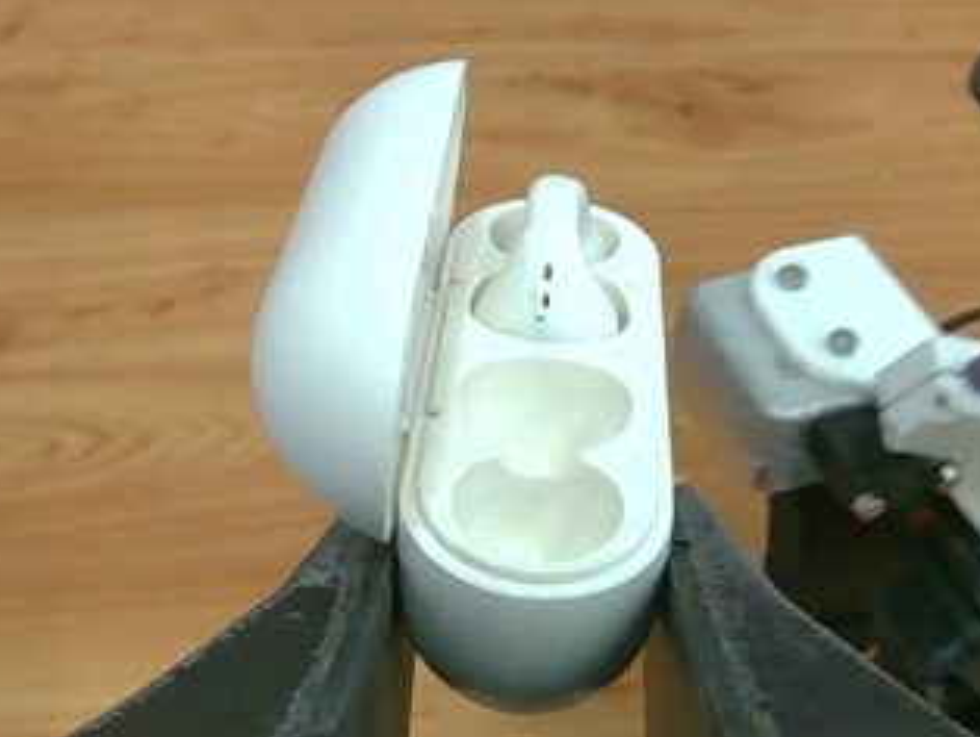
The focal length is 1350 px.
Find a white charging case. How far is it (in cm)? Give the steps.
Location: (472, 438)
Endpoints: (325, 148), (650, 610)
Span in the image = sqrt((650 - 325)^2 + (610 - 148)^2) = 565 px
Physical span: about 5.2 cm
Distance from the camera = focal length * physical span / span in the image = 1350 * 5.2 / 565 = 12.4 cm
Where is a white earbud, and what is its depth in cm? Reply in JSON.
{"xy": [547, 304], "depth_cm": 13.5}
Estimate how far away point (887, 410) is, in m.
0.258
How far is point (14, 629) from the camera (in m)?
0.470
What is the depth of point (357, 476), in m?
0.108
